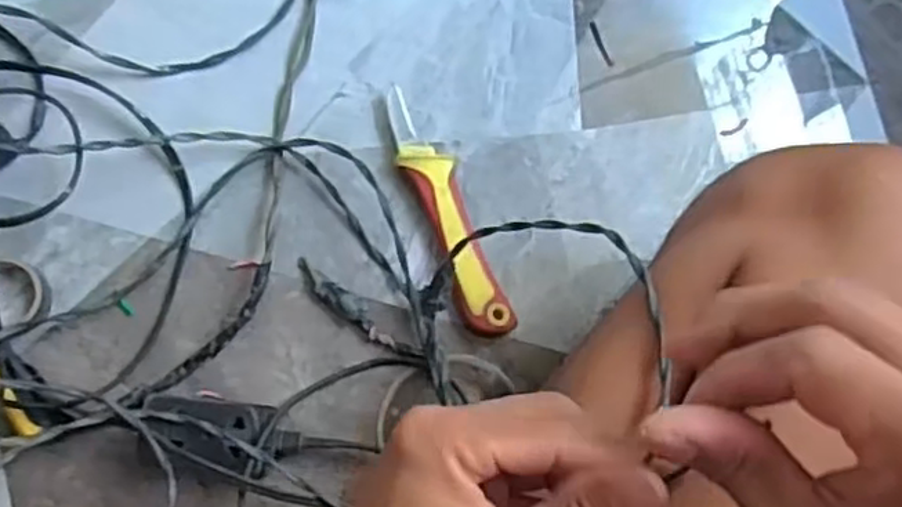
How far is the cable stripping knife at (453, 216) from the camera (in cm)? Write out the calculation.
Edges: (395, 87), (500, 337)
Physical span across the line of sight: about 17.0 cm
Apparent span = sqrt((500 - 395)^2 + (337 - 87)^2) = 271 px
Focal length: about 860 px
Depth = focal length * physical span / apparent span = 860 * 17.0 / 271 = 53.9 cm
